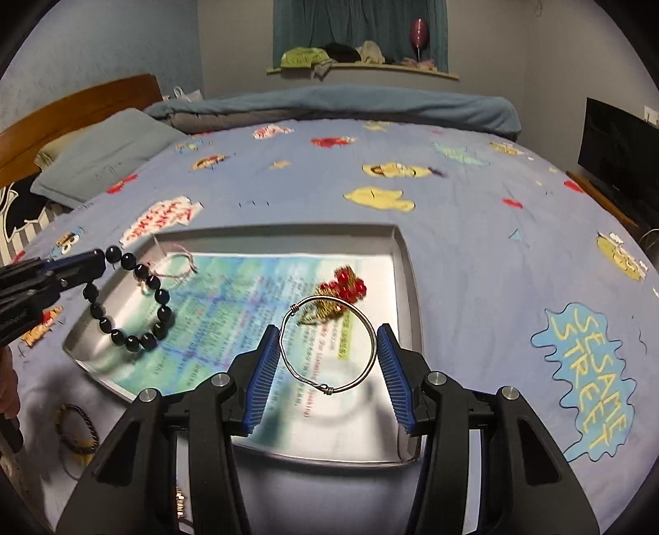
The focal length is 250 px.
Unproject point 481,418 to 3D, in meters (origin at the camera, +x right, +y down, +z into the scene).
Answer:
(0.051, 0.049, 0.061)

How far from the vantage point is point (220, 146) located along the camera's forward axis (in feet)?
2.296

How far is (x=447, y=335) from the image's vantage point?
0.166 m

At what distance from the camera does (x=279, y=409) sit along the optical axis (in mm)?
137

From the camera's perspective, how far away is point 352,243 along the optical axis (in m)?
0.236

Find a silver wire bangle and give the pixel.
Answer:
[372, 350]

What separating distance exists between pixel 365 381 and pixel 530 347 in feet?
0.443

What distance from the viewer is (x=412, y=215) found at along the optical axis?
29.7 cm

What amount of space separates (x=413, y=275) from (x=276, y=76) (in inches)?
90.06

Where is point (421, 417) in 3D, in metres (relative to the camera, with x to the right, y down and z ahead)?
(0.029, 0.045, 0.064)

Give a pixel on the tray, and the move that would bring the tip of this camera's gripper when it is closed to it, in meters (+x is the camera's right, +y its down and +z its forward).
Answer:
(406,288), offset (0.055, -0.023, 0.044)

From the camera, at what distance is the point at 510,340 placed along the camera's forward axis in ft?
0.498

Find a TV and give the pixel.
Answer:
[621, 156]

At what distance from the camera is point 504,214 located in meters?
0.296

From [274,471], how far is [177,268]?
23.8cm

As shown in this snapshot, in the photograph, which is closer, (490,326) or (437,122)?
(490,326)

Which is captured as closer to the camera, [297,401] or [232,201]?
[297,401]

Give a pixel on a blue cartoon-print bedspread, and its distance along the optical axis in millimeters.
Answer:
[473, 197], 335 millimeters

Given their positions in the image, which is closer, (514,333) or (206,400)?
(206,400)

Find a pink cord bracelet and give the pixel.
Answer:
(181, 263)

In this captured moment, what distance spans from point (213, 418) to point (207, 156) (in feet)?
2.488

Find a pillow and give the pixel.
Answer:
[103,161]

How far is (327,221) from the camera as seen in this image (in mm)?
301
